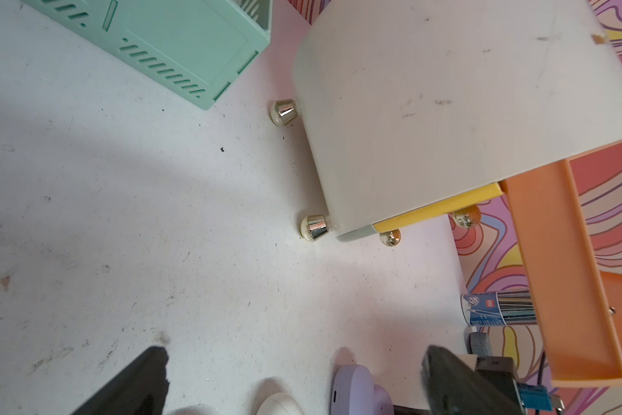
the mint-green file holder at (160, 17) less than 30 centimetres from the end effector fingertips
(Y/N)
Y

